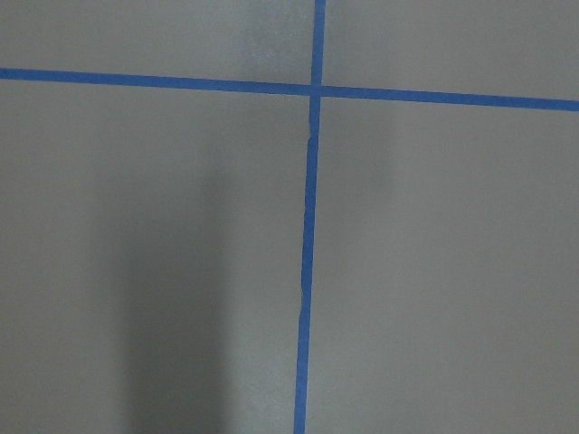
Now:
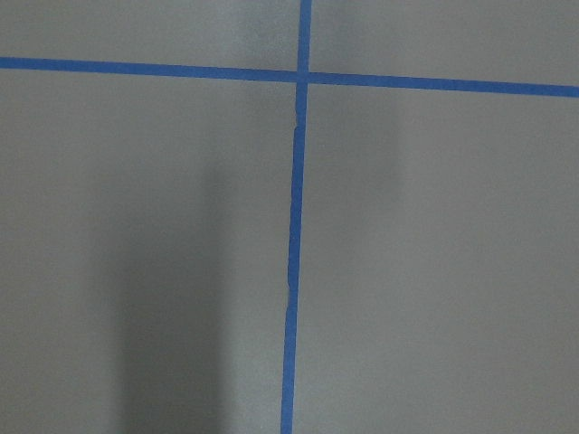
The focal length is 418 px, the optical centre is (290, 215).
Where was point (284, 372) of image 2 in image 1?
[297, 374]
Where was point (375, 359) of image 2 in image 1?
[385, 360]
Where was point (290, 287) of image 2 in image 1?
[304, 292]
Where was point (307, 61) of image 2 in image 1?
[320, 75]
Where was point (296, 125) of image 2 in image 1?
[309, 136]
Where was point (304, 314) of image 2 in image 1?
[316, 317]
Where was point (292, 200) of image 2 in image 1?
[305, 208]
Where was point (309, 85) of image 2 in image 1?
[322, 98]
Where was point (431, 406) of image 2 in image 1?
[438, 405]
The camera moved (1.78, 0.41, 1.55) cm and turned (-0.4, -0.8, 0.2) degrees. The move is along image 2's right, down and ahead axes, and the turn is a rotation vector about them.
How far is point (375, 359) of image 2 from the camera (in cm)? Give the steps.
Match in image 1: (385, 360)
Lens distortion: small
With the camera's turn undone = (385, 360) rotated by (0.4, 0.8, -0.2) degrees = (391, 357)
Disparity in x = 391 - 375 = 16 px
Pixels from centre = 391 - 290 = 101 px
Depth = (focal length · move right - pixels from centre · move ahead) / disparity = (418 · 1.78 - 101 · 1.55) / 16 = (744.04 - 156.55) / 16 = 587.49 / 16 = 36.7 cm
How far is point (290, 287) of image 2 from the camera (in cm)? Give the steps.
Match in image 1: (304, 292)
Lens distortion: small
With the camera's turn undone = (304, 292) rotated by (0.4, 0.8, -0.2) degrees = (310, 289)
Disparity in x = 310 - 290 = 20 px
Pixels from centre = 310 - 290 = 20 px
Depth = (focal length · move right - pixels from centre · move ahead) / disparity = (418 · 1.78 - 20 · 1.55) / 20 = (744.04 - 31) / 20 = 713.04 / 20 = 35.7 cm
